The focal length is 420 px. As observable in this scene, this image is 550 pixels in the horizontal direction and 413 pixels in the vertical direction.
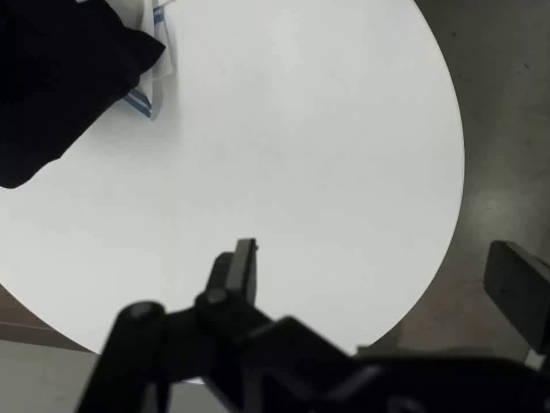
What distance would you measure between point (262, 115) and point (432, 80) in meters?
0.238

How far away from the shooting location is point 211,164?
26.21 inches

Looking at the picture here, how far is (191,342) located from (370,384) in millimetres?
52

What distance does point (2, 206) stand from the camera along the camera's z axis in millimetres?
772

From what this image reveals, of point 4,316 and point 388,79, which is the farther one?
point 4,316

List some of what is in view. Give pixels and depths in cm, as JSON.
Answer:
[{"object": "shirt", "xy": [21, 86], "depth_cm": 42.4}]

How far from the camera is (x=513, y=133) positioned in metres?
1.311

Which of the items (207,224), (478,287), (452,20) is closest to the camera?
(207,224)

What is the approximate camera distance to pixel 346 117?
59.6 centimetres

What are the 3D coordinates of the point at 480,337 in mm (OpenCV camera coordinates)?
(849, 542, 1705)

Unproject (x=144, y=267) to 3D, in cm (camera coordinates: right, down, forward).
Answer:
(-24.0, 11.2, 78.7)

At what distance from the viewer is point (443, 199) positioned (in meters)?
0.628

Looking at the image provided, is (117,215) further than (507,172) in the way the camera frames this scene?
No

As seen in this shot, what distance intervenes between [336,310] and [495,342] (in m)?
1.292

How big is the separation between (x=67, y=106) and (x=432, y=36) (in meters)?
0.440

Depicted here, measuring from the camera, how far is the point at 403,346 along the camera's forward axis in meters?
1.794

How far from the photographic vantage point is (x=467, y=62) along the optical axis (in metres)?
1.240

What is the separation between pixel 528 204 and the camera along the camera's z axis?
4.621 feet
